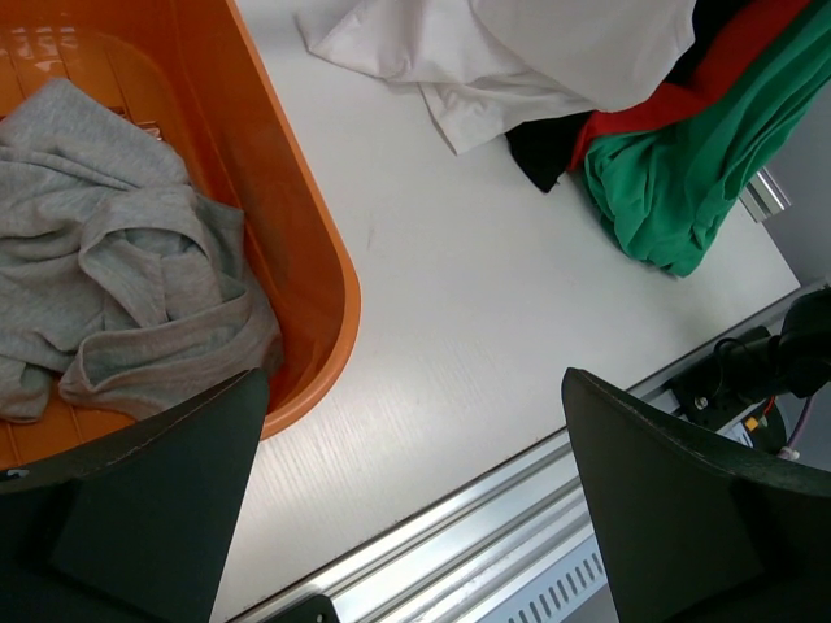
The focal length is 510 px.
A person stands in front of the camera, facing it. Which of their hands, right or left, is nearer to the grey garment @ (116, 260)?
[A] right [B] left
A
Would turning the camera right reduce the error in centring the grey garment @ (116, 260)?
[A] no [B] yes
A
